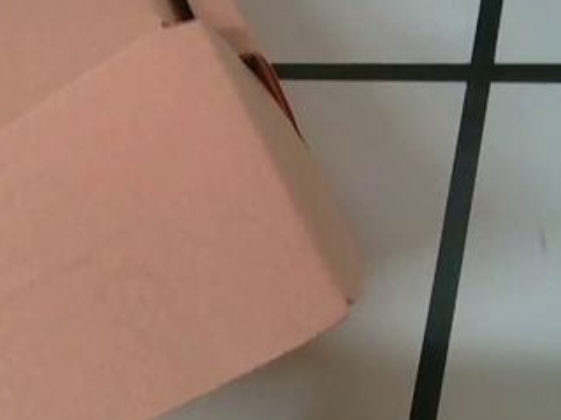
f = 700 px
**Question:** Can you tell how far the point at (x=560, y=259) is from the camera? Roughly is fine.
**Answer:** 110 mm

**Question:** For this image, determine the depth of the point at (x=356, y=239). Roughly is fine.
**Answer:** 121 mm

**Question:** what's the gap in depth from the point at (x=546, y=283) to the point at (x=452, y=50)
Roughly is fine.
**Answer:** 20 mm

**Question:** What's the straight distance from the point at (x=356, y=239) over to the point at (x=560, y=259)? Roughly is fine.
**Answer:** 32 mm

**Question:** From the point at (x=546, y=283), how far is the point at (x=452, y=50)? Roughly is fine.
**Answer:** 46 mm

